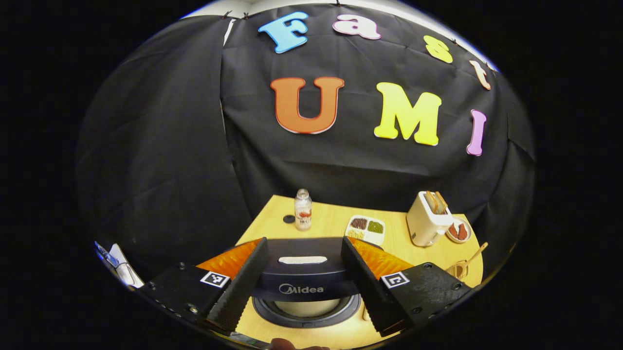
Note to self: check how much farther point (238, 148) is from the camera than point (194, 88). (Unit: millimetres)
312 mm

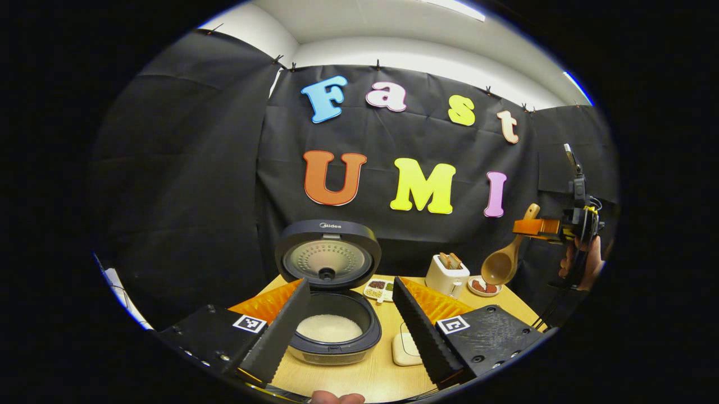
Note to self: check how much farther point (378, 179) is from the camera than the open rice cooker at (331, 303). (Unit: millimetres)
454 mm

